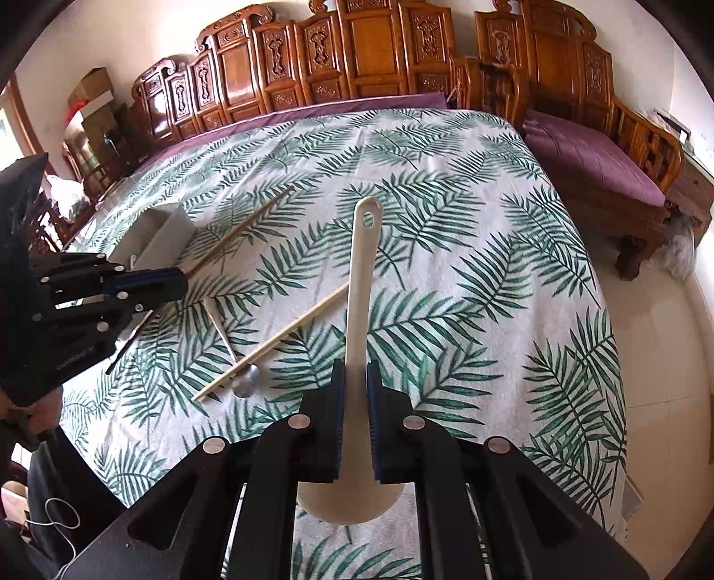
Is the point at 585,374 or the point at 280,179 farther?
the point at 280,179

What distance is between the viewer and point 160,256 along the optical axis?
0.293 meters

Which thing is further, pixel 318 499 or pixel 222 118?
pixel 222 118

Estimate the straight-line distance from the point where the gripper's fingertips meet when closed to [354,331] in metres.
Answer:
0.022

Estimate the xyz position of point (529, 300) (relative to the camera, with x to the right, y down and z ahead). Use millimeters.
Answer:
(156, 0, 212)

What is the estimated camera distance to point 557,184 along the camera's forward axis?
21.98 inches

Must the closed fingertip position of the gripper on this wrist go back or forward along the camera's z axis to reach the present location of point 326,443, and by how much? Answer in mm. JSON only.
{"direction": "back", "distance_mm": 55}

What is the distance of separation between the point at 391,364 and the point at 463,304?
8.0 centimetres

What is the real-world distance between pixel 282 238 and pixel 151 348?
20.4cm

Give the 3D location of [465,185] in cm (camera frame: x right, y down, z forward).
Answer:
(14.4, -15.1, 31.6)

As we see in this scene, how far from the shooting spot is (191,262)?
31.7 centimetres

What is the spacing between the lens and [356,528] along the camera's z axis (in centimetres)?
13.8

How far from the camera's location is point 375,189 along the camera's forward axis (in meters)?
0.333

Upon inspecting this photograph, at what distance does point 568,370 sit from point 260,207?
40.2 centimetres

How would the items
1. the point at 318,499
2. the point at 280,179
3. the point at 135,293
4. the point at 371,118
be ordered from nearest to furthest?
the point at 318,499, the point at 135,293, the point at 280,179, the point at 371,118

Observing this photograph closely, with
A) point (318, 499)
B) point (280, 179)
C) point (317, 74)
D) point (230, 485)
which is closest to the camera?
point (230, 485)

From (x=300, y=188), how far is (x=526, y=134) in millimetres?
661

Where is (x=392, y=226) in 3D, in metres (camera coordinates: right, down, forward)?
(0.040, -0.081, 0.288)

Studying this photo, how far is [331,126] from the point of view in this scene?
505mm

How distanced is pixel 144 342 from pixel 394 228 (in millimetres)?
321

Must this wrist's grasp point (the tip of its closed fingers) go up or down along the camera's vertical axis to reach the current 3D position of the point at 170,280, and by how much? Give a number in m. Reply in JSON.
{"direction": "up", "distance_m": 0.050}

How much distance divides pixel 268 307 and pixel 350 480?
188 millimetres

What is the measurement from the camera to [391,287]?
0.244 meters

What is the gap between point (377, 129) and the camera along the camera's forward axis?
0.458 meters

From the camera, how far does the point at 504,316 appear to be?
0.686ft

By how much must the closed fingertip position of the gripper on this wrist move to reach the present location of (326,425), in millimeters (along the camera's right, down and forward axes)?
(-10, 3, -48)

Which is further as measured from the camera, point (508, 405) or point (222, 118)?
point (222, 118)
